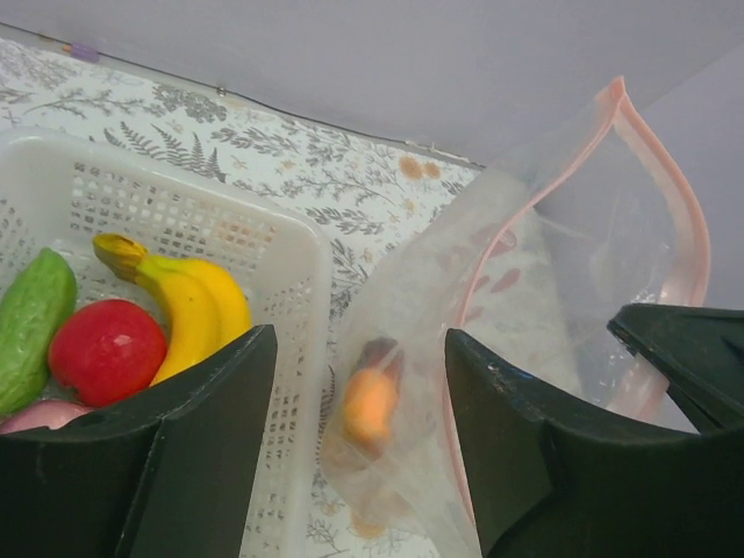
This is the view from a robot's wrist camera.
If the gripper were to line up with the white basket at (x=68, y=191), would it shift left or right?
Left, judging by the image.

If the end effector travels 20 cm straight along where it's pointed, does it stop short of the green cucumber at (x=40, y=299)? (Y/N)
N.

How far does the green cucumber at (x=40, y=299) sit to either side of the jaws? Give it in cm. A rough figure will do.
About 24 cm to the left, I think.

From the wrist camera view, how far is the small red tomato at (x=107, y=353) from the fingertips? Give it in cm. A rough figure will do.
approx 24 cm

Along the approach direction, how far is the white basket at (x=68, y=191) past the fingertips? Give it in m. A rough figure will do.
0.20 m forward.

